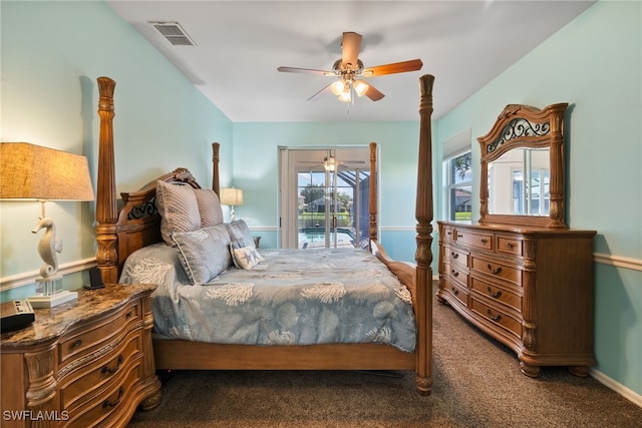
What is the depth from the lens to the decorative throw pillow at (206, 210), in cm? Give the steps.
Edge pixels: (205, 189), (213, 226)
Actual span across the line of sight ≈ 37.4 cm
Apparent span = sqrt((213 - 205)^2 + (226 - 189)^2) = 38 px
Focal length ≈ 280 px
Depth = focal length * actual span / apparent span = 280 * 37.4 / 38 = 275.6 cm
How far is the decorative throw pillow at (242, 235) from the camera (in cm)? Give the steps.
Edge pixels: (236, 220), (244, 247)
Actual span across the line of sight ≈ 28.5 cm
Apparent span = sqrt((244 - 236)^2 + (247 - 220)^2) = 28 px
Depth = focal length * actual span / apparent span = 280 * 28.5 / 28 = 285.0 cm
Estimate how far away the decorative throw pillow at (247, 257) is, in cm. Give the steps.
Edge pixels: (232, 258), (263, 258)
Actual span across the line of sight ≈ 27.9 cm
Apparent span = 263 - 232 = 31 px
Depth = focal length * actual span / apparent span = 280 * 27.9 / 31 = 252.0 cm
